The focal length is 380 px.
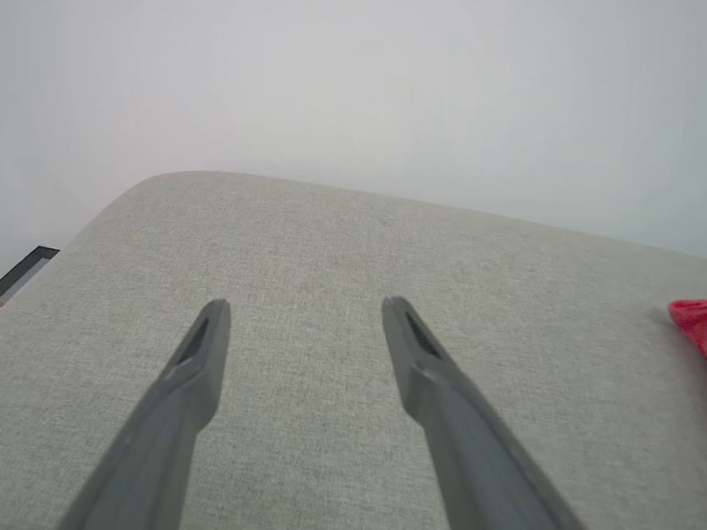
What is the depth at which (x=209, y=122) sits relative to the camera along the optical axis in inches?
19.40

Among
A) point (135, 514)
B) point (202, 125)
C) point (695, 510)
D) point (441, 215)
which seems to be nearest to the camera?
point (135, 514)

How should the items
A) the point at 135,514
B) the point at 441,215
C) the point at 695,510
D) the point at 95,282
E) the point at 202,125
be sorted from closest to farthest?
the point at 135,514 < the point at 695,510 < the point at 95,282 < the point at 441,215 < the point at 202,125

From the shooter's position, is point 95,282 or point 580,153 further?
point 580,153

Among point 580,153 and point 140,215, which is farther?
point 580,153

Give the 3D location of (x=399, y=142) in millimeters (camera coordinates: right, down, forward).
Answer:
(62, -164, 515)

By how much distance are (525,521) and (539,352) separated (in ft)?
0.761

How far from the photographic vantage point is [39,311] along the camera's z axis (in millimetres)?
239

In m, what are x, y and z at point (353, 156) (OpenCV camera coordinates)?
(0.001, -0.150, 0.527)

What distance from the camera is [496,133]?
50.5 centimetres

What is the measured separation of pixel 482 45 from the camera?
0.436 metres

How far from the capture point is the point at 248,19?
41.2cm

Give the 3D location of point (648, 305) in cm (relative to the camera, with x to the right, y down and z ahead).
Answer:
(22.9, 3.1, 31.7)

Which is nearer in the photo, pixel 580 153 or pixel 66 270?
pixel 66 270

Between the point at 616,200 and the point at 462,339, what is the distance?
45.0 cm

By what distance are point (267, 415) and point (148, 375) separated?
75 millimetres

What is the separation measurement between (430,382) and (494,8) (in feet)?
1.539

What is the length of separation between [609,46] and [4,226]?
0.919 meters

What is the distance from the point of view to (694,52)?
44.1cm

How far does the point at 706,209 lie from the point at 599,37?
1.061 ft

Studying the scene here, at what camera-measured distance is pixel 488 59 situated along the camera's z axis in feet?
1.464

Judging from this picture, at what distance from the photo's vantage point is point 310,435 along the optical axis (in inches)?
7.97

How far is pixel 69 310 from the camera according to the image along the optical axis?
24.2cm
